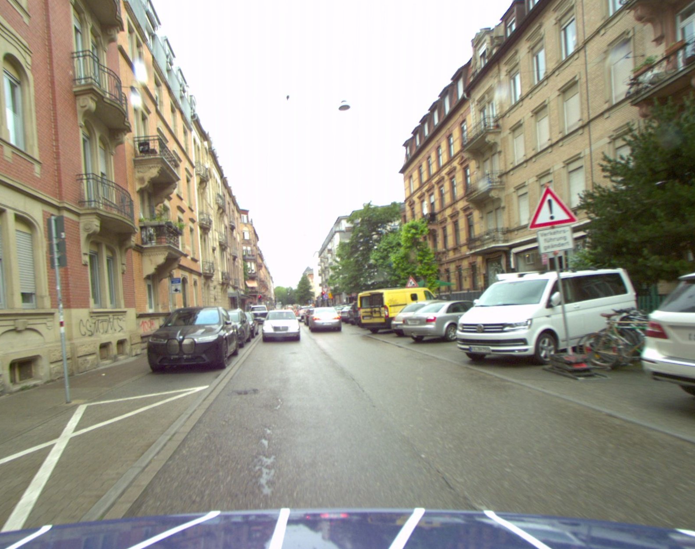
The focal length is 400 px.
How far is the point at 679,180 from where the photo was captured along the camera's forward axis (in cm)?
1367

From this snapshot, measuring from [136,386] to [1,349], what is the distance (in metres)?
2.71

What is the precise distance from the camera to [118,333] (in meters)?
12.0

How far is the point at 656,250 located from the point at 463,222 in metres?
19.6

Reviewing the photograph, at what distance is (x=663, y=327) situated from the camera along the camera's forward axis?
17.9 feet

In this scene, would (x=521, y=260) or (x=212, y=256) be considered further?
(x=212, y=256)

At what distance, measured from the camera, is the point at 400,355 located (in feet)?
41.6

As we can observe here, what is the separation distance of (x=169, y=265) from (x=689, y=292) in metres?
16.6

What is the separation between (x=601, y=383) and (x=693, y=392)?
2.80 metres

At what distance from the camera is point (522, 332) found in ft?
27.9

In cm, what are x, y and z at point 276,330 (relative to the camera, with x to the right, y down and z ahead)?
(-329, 251, 1744)

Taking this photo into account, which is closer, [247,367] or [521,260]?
[247,367]

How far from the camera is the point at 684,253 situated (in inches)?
532

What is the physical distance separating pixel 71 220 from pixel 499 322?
10877mm

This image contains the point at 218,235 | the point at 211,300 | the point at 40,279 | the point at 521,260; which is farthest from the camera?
the point at 218,235

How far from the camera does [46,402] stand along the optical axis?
6.68m

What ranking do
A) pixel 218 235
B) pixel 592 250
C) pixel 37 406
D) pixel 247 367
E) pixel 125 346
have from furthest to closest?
pixel 218 235 → pixel 592 250 → pixel 125 346 → pixel 247 367 → pixel 37 406

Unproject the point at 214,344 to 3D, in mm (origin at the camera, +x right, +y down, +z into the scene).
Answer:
(-3325, 1725, 9367)

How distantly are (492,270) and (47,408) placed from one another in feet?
90.9

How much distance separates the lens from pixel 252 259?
77.2 meters

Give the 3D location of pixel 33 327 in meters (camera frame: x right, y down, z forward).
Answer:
(-7.06, 1.17, 7.89)

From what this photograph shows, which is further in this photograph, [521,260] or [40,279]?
[521,260]

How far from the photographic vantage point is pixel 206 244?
29.7m
